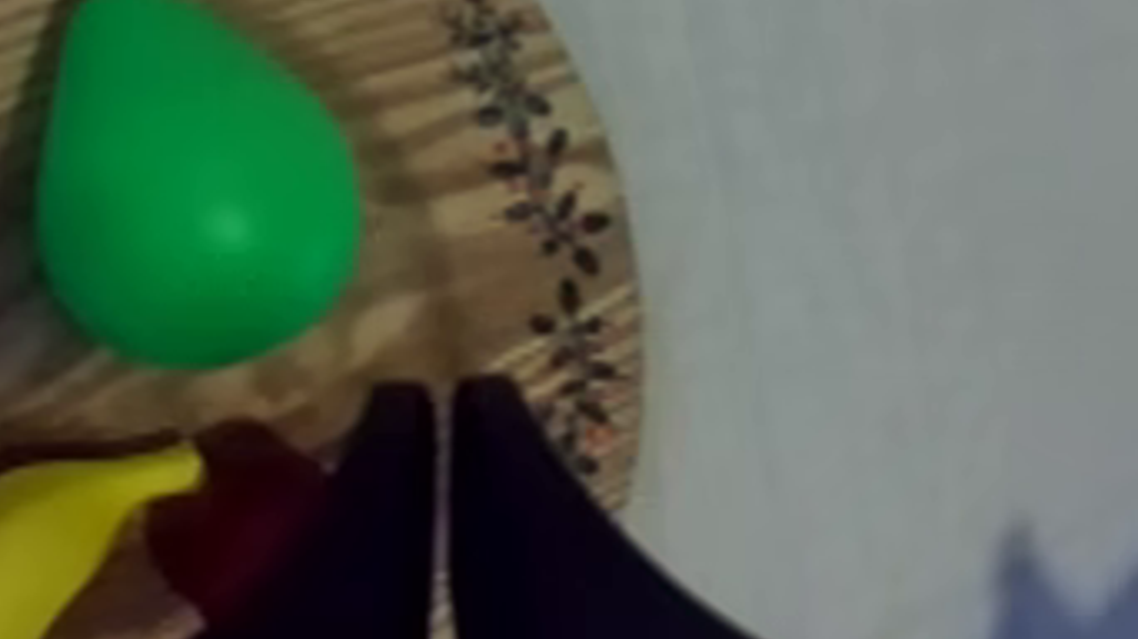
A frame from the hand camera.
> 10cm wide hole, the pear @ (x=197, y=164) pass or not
yes
